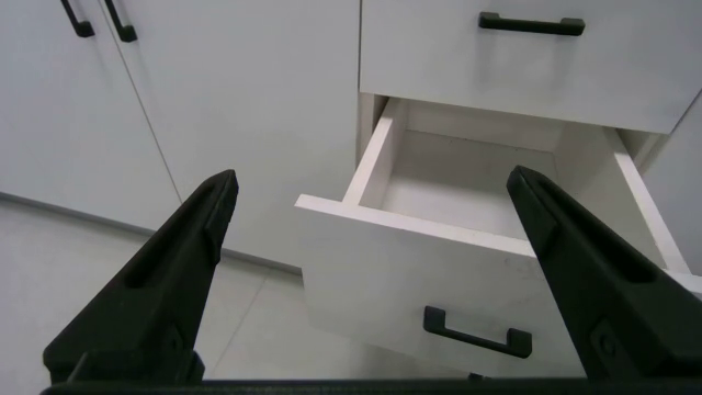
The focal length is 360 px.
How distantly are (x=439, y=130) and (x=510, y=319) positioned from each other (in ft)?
1.417

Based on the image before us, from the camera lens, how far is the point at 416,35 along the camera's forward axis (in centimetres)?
41.5

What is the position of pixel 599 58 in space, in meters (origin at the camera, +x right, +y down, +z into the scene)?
(0.268, -0.154, 0.384)

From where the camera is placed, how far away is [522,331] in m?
0.337

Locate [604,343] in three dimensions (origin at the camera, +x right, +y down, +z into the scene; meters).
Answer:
(0.060, 0.034, 0.084)

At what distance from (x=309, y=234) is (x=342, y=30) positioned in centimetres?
26.1

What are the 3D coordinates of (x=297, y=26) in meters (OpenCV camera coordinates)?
(-0.065, -0.216, 0.443)

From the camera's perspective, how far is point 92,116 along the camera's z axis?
0.639 m

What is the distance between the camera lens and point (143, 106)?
0.592 meters

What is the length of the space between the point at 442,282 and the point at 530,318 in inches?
3.45

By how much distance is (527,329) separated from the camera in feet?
1.097

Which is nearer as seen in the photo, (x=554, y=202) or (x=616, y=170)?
(x=554, y=202)

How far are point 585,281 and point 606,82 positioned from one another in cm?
40.7

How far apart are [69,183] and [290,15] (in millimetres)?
677

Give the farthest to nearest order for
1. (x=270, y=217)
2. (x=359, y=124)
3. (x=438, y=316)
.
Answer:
(x=270, y=217) > (x=359, y=124) > (x=438, y=316)

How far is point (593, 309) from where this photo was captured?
0.290ft

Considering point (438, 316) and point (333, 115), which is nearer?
point (438, 316)

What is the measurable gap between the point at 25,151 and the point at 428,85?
84.9 cm

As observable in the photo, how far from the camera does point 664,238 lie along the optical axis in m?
0.352

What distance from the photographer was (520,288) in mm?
294

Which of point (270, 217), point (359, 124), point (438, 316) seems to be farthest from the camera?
point (270, 217)

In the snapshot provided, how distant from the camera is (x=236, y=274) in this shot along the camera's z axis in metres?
0.853

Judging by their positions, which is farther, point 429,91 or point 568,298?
point 429,91
